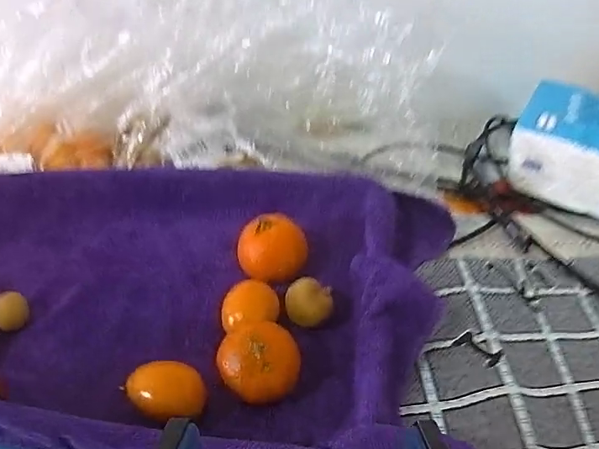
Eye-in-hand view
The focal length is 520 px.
Would tapping the blue-and-white tissue pack from the left move it closer to the middle of the image?
no
If the items were listed from top to bottom as they appear in the image, would the large orange at x=256, y=359 come before the blue-and-white tissue pack?
no
Starting at the blue-and-white tissue pack in the picture, which horizontal direction leads away from the large orange at x=256, y=359, right or left?
right
Cropping in from just one edge, from which edge, bottom or top, would the large orange at x=256, y=359 survive longer than the blue-and-white tissue pack?
top
